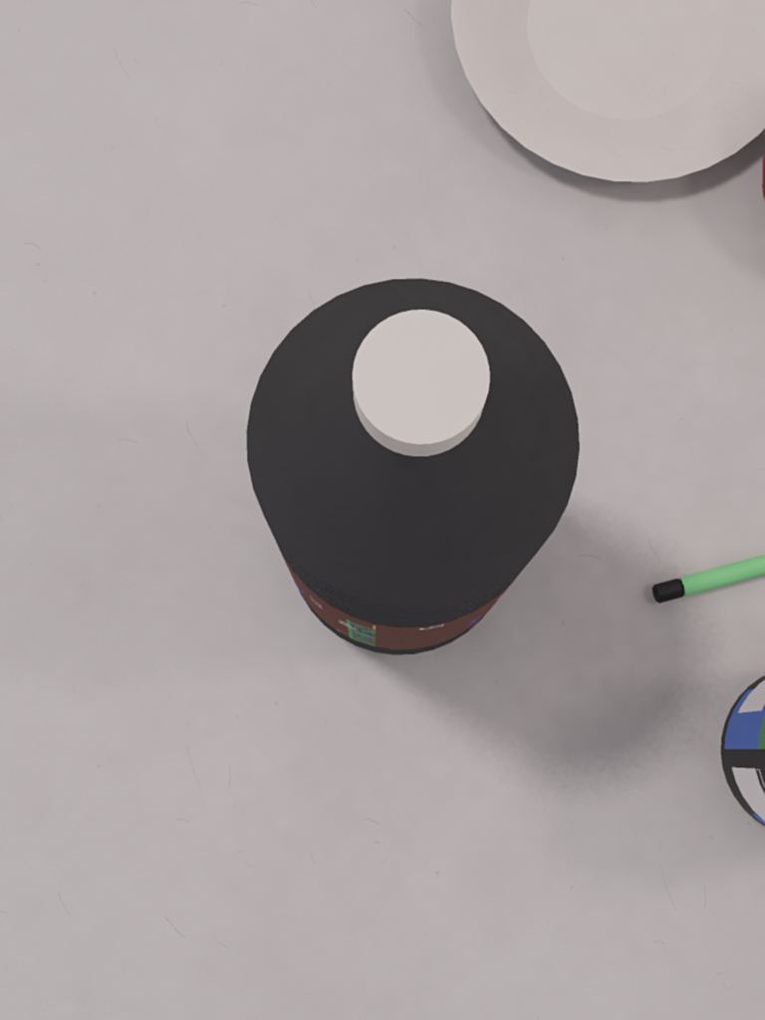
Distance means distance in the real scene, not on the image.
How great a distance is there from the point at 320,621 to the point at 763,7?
1.009 ft

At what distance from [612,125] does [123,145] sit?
200 mm

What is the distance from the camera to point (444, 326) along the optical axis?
0.379 meters

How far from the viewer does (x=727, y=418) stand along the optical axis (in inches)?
27.29

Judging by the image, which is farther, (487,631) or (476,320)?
(487,631)

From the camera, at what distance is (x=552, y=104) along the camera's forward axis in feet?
2.306

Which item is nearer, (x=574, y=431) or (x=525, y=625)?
(x=574, y=431)

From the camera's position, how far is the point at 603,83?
708 millimetres

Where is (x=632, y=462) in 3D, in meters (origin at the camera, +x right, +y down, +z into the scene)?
(0.100, -0.019, 0.691)

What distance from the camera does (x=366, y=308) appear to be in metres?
0.438

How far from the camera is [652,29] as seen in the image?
71.1cm

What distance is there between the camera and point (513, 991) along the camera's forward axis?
26.07 inches

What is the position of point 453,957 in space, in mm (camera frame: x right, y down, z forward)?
(27, 172, 664)

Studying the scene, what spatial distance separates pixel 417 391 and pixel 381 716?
31.8 centimetres

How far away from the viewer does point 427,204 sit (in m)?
0.705

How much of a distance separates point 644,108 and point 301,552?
0.338m

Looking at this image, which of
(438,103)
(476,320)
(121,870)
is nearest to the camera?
(476,320)

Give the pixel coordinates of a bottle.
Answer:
(410, 458)
